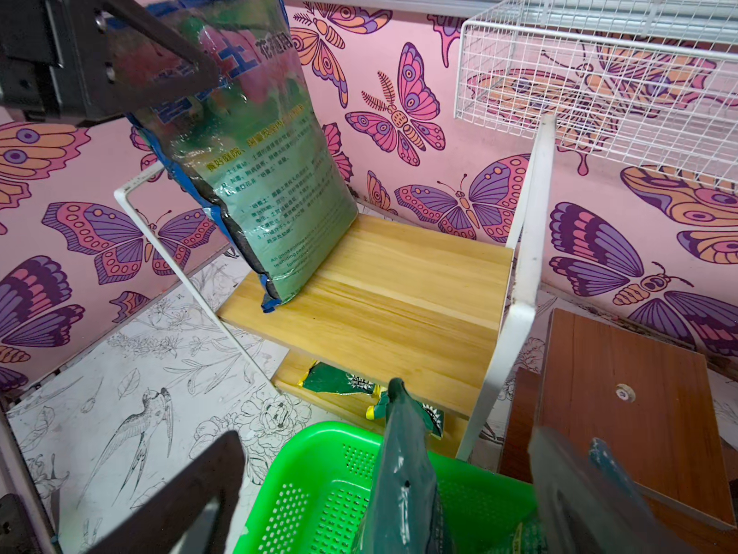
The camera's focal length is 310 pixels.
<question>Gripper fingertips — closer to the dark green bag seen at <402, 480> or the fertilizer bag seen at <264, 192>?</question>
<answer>The dark green bag is the nearer one.</answer>
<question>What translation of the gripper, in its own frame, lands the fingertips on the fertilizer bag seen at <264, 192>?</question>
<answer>The gripper should go 11.0 cm left, 2.4 cm up and 20.9 cm forward.</answer>
